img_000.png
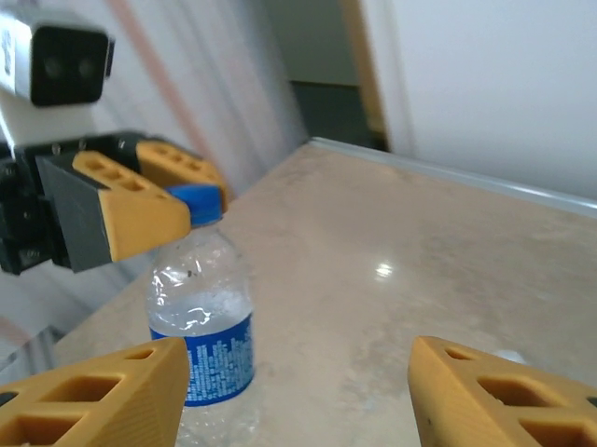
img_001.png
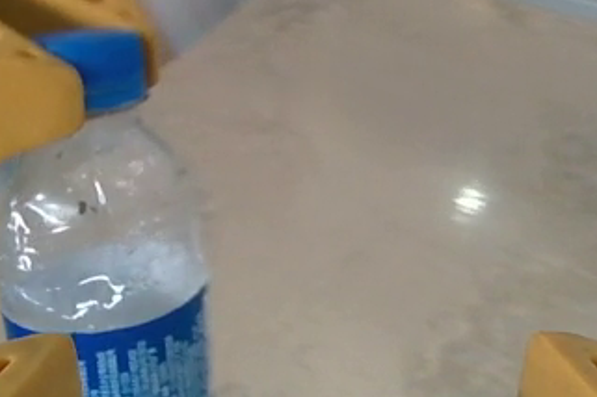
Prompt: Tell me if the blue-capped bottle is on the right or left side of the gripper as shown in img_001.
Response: left

